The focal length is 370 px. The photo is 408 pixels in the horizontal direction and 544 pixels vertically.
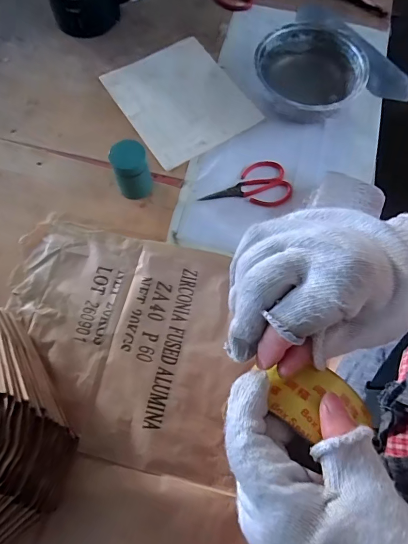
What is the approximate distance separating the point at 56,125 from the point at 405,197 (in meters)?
1.590

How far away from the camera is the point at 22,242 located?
0.660 meters

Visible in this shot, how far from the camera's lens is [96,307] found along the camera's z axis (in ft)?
2.014

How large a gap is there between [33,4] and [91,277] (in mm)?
720

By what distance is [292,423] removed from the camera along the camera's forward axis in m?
0.201

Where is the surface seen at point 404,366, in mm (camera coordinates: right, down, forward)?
(161, 75, 293)

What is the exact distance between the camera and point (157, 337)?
23.63 inches

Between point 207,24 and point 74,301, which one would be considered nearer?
point 74,301

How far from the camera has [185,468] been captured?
525mm

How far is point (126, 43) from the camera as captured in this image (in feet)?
2.822

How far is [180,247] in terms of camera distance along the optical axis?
2.163 feet

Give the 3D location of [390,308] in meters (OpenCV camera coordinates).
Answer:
(0.100, 0.019, 0.196)

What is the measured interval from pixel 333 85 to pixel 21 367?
0.814 meters

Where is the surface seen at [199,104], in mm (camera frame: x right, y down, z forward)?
(-9, -360, 786)

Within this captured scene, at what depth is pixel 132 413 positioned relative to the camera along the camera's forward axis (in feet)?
1.815

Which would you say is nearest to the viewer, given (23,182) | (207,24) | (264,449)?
(264,449)

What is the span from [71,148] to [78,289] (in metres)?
0.306

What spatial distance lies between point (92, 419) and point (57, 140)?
542mm

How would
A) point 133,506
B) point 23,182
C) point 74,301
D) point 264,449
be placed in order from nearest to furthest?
point 264,449 < point 133,506 < point 74,301 < point 23,182

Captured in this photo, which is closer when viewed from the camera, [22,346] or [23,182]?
[22,346]

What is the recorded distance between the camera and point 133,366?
57.7 centimetres

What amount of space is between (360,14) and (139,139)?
0.655 metres
